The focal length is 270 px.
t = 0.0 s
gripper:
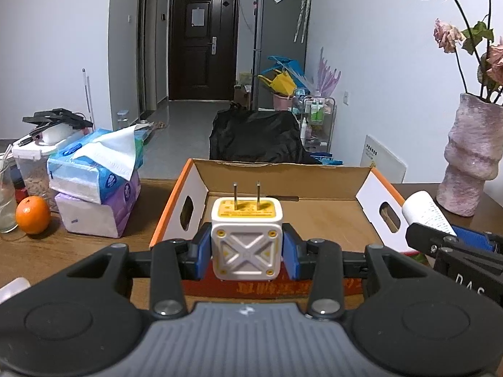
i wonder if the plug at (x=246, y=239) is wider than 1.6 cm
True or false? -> true
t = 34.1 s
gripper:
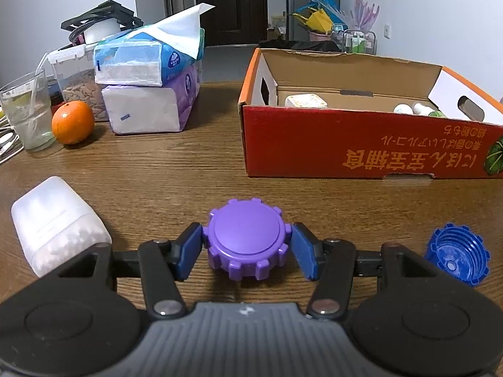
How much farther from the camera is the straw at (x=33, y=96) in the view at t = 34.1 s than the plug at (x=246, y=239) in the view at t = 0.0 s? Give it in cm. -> 15.1
